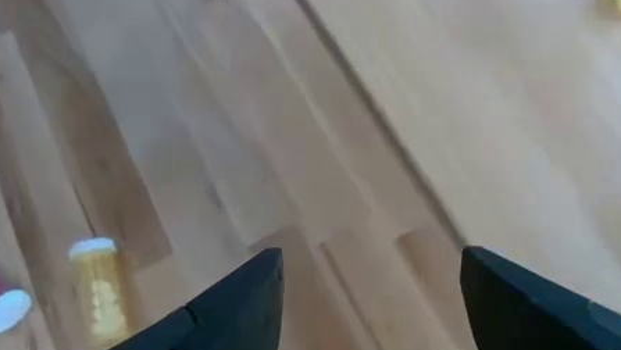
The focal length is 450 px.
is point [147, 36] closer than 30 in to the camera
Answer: Yes
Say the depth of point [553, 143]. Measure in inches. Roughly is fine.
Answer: About 7 in
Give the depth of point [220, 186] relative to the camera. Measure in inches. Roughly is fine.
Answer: About 13 in
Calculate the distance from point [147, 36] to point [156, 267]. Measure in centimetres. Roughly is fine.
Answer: About 19 cm
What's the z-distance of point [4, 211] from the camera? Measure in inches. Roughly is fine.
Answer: About 12 in
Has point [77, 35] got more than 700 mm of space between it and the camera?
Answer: No
